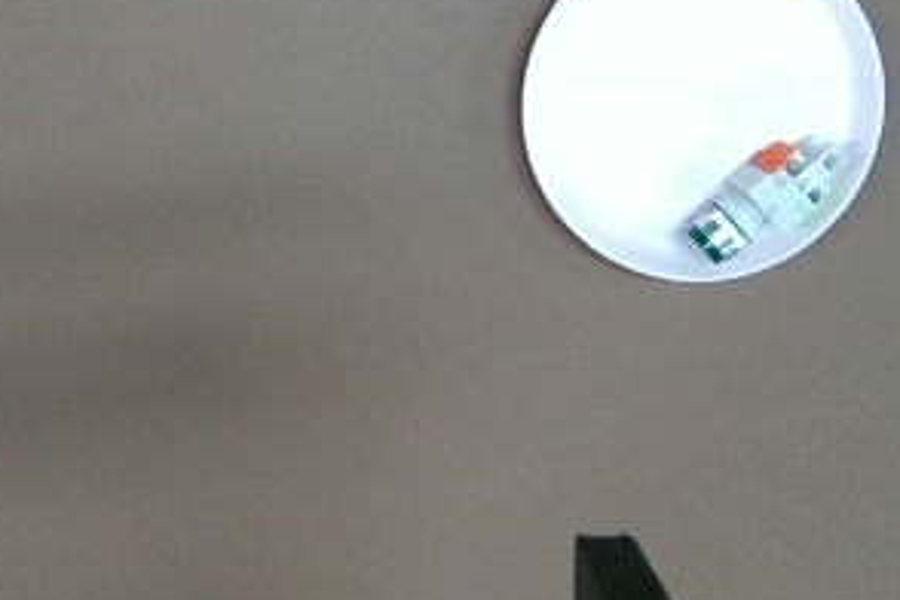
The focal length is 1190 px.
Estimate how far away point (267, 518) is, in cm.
65.8
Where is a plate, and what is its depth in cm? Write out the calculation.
Location: (708, 41)
Endpoints: (525, 102), (883, 102)
Span in the image = 883 - 525 = 358 px
Physical span ≈ 18.3 cm
Distance = focal length · physical span / span in the image = 1190 · 18.3 / 358 = 60.8 cm
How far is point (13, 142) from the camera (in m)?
0.637
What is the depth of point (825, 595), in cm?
65.3
